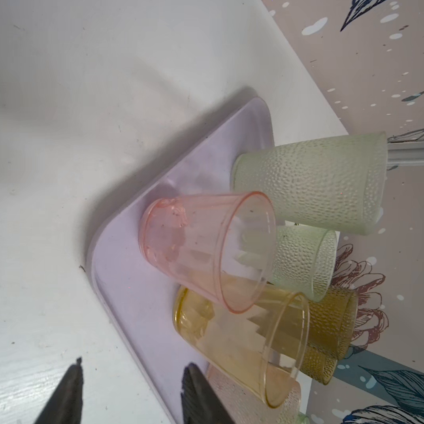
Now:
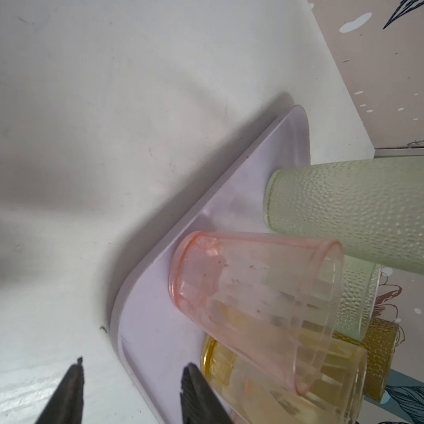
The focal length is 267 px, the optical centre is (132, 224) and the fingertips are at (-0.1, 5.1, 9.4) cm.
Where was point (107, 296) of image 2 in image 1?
[84, 241]
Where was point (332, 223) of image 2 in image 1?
[281, 193]
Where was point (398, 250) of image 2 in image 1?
[331, 211]
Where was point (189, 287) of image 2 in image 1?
[156, 243]
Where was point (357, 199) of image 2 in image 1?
[298, 171]
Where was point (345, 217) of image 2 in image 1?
[291, 187]
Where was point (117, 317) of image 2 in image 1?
[91, 257]
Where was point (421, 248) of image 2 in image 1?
[347, 207]
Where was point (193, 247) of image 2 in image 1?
[157, 208]
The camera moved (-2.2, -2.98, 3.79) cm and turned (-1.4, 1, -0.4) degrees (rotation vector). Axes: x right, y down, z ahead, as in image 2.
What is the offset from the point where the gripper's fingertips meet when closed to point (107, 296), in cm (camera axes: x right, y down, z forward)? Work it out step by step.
In image 1: (84, 241)
Lens distortion: small
Without the rotation = (84, 241) rotated by (1.4, -1, 0.4) degrees = (79, 234)
Disparity in y = 234 - 296 = -62 px
Pixels from centre = 234 - 224 = 10 px
Depth = (focal length * move down - pixels from centre * move ahead) / disparity = (267 * (-2.98) - 10 * 3.79) / (-62) = (-795.66 - 37.9) / (-62) = -833.56 / (-62) = 13.4 cm
Right of the camera ~ -1.3 cm
Down from the camera ~ 3.4 cm
Offset = (right, down, depth) - fingertips = (-1.3, 3.4, 13.4) - (-0.1, 5.1, 9.4) = (-1.2, -1.7, 4.0) cm
Would the fingertips close on that exact spot? no
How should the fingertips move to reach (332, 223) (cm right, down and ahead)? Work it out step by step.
In image 1: (281, 193)
Lens distortion: small
Without the rotation = (281, 193) rotated by (1.4, -1, 0.4) degrees = (276, 188)
Disparity in x = 276 - 332 = -56 px
Pixels from centre = 276 - 132 = 144 px
Depth = (focal length * move right - pixels from centre * move ahead) / disparity = (267 * (-2.2) - 144 * 3.79) / (-56) = (-587.4 - 545.76) / (-56) = -1133.16 / (-56) = 20.2 cm
Right of the camera = (x - centre x) * depth / focal length = (332 - 132) * 20.2 / 267 = 15.1 cm
Down from the camera = (y - centre y) * depth / focal length = (223 - 224) * 20.2 / 267 = -0.1 cm
Offset = (right, down, depth) - fingertips = (15.1, -0.1, 20.2) - (-0.1, 5.1, 9.4) = (15.2, -5.2, 10.8) cm
Would the fingertips close on that exact spot? no
